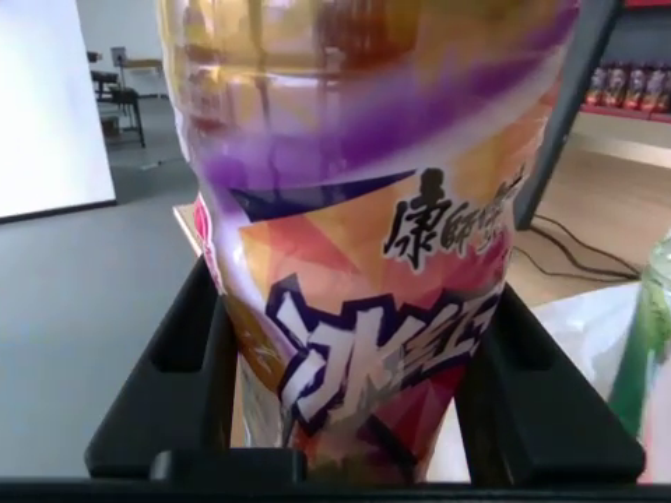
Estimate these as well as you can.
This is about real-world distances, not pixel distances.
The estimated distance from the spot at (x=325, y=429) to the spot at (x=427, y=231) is 4 cm.
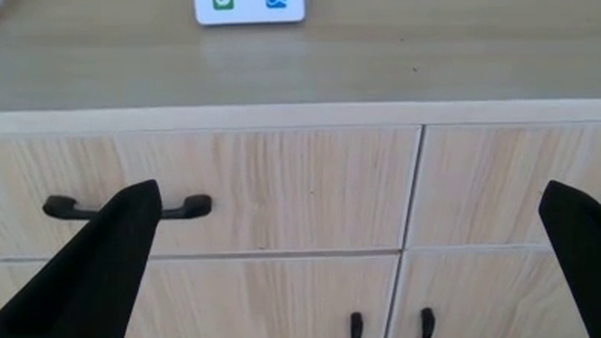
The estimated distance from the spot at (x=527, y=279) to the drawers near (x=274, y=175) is 27 cm.
